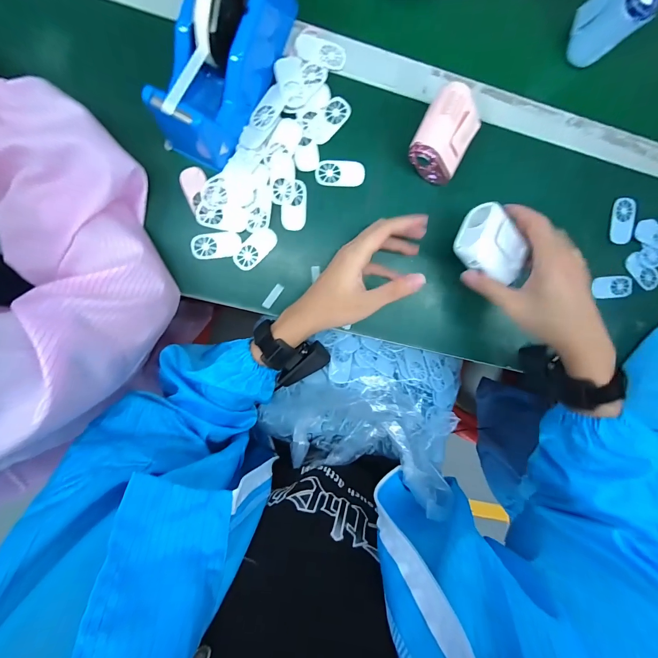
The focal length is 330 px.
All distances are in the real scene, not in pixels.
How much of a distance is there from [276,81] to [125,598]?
0.475 metres

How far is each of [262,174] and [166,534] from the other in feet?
1.184

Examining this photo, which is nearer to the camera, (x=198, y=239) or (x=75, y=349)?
(x=75, y=349)

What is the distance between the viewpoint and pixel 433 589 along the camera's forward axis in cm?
20.5

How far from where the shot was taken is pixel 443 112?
348mm

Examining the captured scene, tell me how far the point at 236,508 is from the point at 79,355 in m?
0.196

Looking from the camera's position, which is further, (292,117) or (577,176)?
(577,176)

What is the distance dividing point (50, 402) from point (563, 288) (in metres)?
0.468

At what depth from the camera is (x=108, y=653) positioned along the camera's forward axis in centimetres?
16.5

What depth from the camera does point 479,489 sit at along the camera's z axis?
746mm

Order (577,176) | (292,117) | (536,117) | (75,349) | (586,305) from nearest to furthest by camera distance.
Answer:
(75,349) → (586,305) → (292,117) → (536,117) → (577,176)

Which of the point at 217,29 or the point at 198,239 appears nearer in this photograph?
the point at 217,29

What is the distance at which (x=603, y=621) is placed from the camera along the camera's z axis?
0.770 feet

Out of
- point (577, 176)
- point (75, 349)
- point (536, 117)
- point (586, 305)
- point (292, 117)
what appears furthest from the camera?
point (577, 176)

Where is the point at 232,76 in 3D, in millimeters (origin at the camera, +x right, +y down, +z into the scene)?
(-96, -252, 326)

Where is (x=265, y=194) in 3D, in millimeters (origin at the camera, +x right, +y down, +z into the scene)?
(-76, -160, 388)

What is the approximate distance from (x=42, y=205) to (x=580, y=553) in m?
0.605

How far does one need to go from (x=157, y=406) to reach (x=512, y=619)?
0.367m

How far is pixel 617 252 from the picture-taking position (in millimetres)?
451

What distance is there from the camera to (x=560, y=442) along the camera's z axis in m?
0.353

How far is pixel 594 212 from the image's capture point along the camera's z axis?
0.454 metres

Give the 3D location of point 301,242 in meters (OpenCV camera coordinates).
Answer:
(-0.034, -0.108, 0.406)
